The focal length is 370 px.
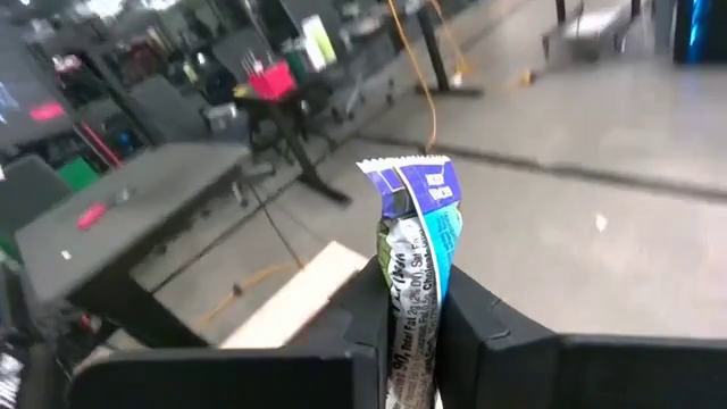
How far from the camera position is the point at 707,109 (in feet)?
5.846

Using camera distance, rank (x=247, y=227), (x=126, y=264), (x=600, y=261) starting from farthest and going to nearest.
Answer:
1. (x=247, y=227)
2. (x=600, y=261)
3. (x=126, y=264)

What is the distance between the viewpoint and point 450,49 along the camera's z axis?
3.796 metres

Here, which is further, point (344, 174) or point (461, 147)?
point (344, 174)

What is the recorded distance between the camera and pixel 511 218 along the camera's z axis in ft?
5.684

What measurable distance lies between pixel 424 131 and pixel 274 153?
5.048ft

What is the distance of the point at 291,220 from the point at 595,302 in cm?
179.4

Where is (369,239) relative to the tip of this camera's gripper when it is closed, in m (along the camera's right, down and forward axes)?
(-0.006, 0.168, 1.911)

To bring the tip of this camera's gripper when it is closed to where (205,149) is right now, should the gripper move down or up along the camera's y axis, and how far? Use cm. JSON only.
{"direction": "up", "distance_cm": 15.9}

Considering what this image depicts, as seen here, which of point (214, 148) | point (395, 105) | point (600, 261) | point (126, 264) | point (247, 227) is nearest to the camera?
point (126, 264)

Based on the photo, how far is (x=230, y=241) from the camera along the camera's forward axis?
2.588 metres

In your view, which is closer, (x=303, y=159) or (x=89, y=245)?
(x=89, y=245)

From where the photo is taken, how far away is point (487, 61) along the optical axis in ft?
10.636

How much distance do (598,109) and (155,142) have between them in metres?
2.251

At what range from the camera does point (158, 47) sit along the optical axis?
2880 mm

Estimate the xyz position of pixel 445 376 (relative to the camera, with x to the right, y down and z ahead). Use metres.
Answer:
(0.017, 0.038, 0.081)

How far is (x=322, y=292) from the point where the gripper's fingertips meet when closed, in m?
0.483

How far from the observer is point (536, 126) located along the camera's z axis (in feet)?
7.284

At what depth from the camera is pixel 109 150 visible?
274.0 centimetres

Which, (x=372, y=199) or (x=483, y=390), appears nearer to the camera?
(x=483, y=390)

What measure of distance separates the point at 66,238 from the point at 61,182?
2110 mm

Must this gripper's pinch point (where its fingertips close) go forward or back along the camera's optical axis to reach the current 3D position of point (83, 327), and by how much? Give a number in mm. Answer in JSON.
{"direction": "forward", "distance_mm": 432}

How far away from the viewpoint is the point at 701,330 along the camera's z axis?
1084 millimetres

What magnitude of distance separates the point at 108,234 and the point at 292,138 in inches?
69.22

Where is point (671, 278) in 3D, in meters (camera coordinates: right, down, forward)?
(1.021, 0.249, 1.229)

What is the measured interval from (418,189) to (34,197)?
3011mm

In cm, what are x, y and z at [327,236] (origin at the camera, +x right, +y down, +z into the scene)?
(-24.3, 18.8, 217.8)
